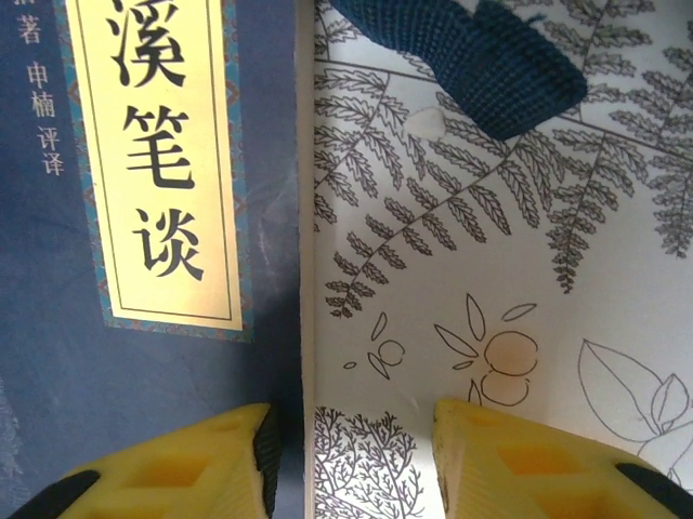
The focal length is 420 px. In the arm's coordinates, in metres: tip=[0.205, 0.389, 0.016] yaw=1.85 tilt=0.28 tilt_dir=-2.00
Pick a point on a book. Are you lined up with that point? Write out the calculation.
Book: pixel (155, 151)
Going straight down, the gripper lands at: (357, 412)
Error right in the image ≈ -0.035 m
Error up in the image ≈ 0.058 m
Image right, in the arm's axes = (cos(yaw), sin(yaw)) = (cos(1.85), sin(1.85)) = (-0.276, 0.961)
Image up, in the arm's axes = (-sin(yaw), cos(yaw)) = (-0.961, -0.276)
Move = error right · image right + error up · image up = -0.035 · (-0.276, 0.961) + 0.058 · (-0.961, -0.276) = (-0.046, -0.050) m
New position = tip + move = (0.205, 0.389) + (-0.046, -0.050) = (0.159, 0.339) m
Distance to move = √((-0.046)² + (-0.050)²) = 0.068 m
Lined up (within 0.02 m)? 0.068 ≥ 0.02, so no
